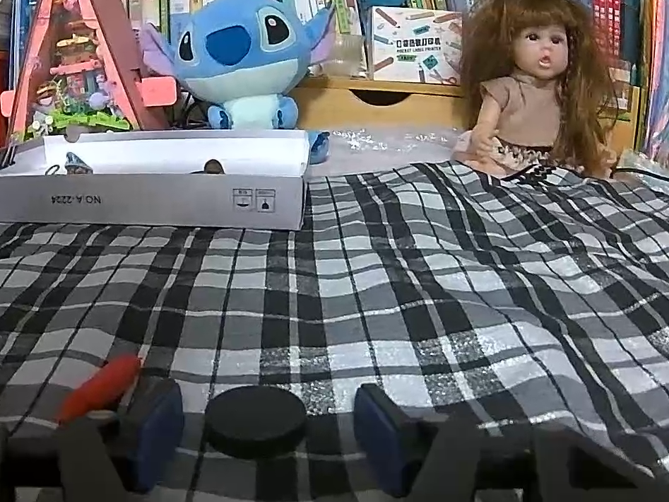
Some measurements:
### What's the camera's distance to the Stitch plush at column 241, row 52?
approx. 505 mm

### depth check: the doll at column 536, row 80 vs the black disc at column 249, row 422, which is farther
the doll

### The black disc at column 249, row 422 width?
approx. 32 mm

